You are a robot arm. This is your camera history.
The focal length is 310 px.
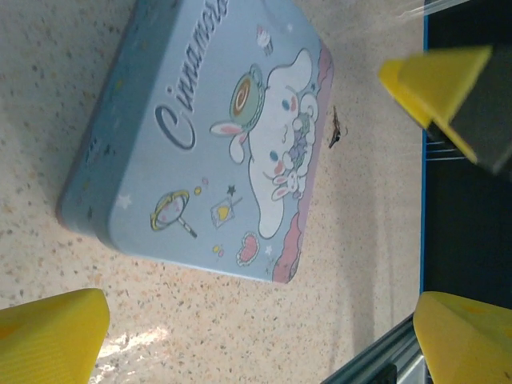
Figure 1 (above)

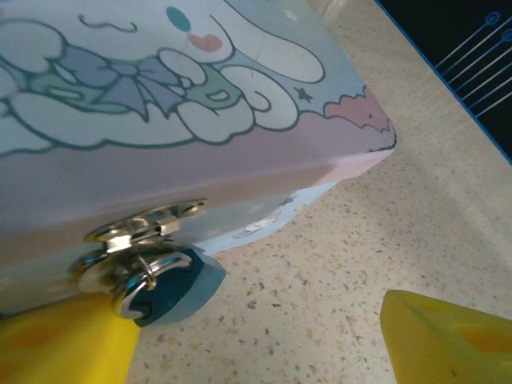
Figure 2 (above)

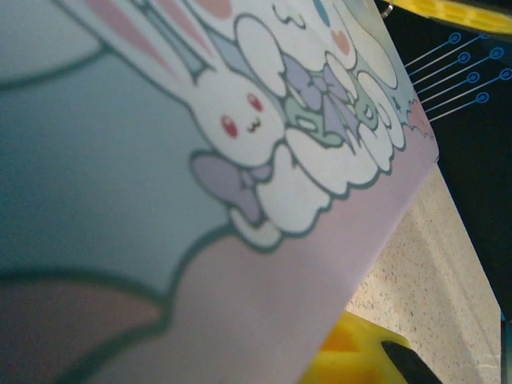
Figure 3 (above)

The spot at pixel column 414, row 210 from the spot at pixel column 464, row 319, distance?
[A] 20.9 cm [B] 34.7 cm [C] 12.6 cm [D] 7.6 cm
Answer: C
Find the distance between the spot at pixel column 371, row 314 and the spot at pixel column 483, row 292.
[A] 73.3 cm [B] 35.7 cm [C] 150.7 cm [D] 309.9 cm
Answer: B
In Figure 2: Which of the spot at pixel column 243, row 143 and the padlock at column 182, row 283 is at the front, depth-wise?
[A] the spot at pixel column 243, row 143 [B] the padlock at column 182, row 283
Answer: A
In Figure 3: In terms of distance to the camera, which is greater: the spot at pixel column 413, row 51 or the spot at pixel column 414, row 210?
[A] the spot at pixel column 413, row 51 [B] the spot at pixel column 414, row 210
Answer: A
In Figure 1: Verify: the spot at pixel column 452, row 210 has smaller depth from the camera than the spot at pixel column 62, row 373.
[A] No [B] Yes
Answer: A
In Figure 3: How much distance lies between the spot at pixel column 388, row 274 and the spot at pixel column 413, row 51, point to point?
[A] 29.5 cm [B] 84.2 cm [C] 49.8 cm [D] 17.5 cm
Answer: C
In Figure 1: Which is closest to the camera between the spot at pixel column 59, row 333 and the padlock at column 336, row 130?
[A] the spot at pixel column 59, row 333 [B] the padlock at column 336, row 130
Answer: A
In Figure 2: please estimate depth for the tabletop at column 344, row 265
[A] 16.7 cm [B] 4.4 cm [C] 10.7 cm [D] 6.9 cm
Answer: A
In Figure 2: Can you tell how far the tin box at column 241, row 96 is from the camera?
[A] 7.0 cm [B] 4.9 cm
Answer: A
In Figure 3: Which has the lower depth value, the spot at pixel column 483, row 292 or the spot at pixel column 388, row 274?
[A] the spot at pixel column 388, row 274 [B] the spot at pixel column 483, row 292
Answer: A
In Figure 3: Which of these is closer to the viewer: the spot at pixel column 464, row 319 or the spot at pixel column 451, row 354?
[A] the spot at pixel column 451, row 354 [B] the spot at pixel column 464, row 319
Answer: A
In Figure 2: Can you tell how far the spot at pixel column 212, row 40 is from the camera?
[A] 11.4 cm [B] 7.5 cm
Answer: B
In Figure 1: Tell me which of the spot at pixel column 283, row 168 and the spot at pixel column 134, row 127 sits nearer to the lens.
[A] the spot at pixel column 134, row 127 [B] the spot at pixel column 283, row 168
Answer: A
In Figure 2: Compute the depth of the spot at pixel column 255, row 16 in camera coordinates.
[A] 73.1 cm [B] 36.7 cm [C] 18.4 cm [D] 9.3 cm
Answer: D
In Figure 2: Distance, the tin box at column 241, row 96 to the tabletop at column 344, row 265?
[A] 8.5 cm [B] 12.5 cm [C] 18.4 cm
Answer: B
